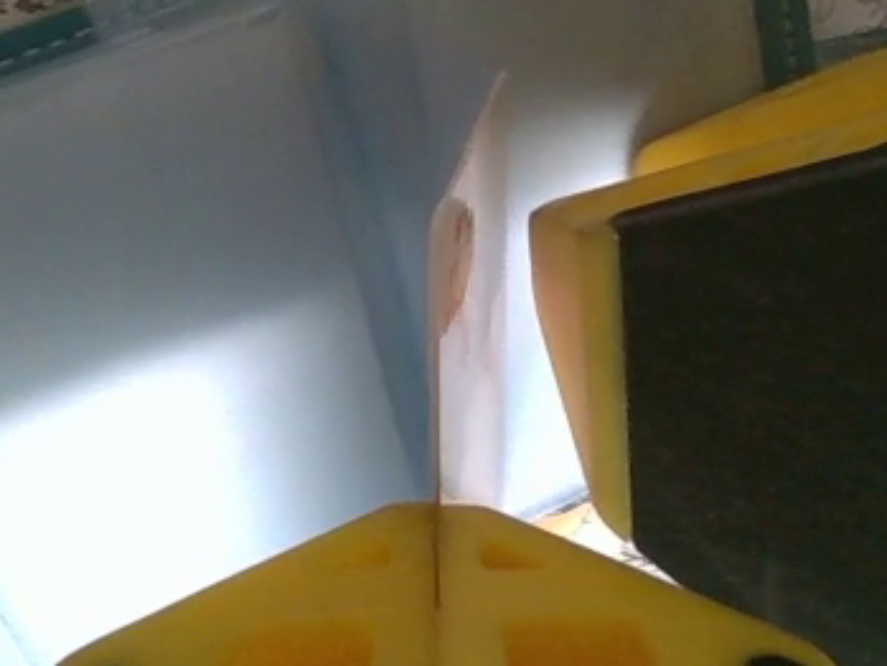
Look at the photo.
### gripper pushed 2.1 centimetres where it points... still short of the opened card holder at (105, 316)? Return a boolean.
true

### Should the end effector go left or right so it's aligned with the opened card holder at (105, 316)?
left

